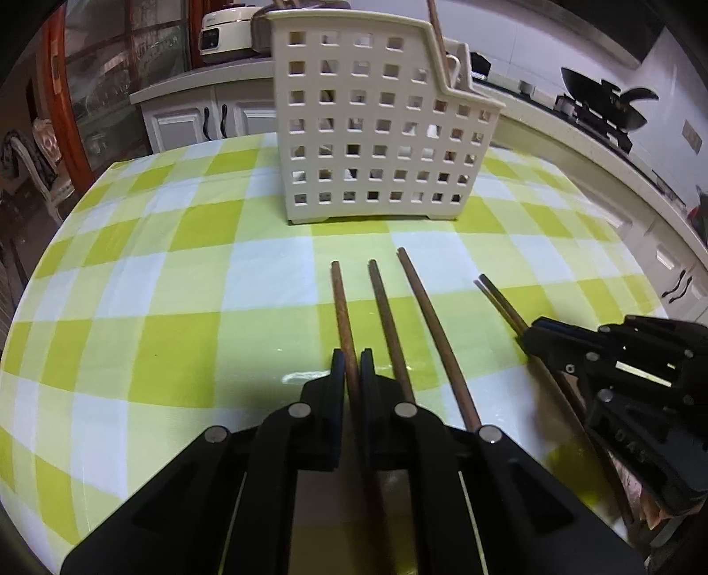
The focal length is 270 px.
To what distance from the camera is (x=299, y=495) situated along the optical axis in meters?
0.093

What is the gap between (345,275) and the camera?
0.556 feet

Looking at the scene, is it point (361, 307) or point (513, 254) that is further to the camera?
point (513, 254)

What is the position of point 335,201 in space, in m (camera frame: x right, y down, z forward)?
(-0.012, -0.063, 0.184)

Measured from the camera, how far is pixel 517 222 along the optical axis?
23.0cm

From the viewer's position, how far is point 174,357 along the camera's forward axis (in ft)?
0.411

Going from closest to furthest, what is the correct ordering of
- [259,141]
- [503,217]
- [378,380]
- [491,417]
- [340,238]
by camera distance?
[378,380] → [491,417] → [340,238] → [503,217] → [259,141]

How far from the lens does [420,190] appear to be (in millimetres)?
185

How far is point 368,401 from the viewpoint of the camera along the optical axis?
86 millimetres

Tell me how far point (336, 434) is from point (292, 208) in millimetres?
153

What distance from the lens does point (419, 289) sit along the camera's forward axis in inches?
6.44

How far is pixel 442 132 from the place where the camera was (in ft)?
0.484

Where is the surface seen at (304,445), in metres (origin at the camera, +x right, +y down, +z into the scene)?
(-0.014, 0.045, 0.070)

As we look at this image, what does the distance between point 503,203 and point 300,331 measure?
245 millimetres

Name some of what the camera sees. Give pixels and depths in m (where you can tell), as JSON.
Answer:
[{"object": "rice cooker", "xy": [221, 31]}, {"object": "chair", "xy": [38, 171]}, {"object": "green-checked table", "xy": [176, 345], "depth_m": 0.130}, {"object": "white perforated basket", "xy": [376, 124], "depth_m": 0.140}, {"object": "black wok", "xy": [606, 102]}]

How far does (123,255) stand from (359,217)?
20.5 cm

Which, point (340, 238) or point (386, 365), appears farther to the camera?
point (340, 238)

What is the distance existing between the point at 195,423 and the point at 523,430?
0.170m
